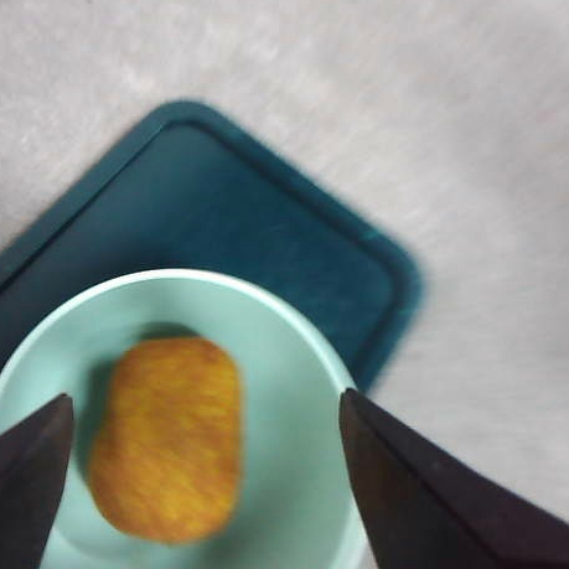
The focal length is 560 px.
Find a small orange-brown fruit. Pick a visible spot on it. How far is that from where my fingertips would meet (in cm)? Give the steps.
Where the fingertips would meet: pixel (213, 407), depth ~ 12.3 cm
Small orange-brown fruit: pixel (166, 436), depth ~ 18.9 cm
Ahead = object depth - fingertip depth = 18.9 - 12.3 = 6.6 cm
Right of the fingertips ~ -1.5 cm
Down from the fingertips ~ 2.6 cm
Distance = sqrt(ahead**2 + right**2 + down**2) = sqrt(6.6**2 + (-1.5)**2 + 2.6**2) = 7.3 cm
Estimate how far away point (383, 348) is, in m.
0.258
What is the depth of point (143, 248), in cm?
26.1
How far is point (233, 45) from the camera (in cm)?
32.0
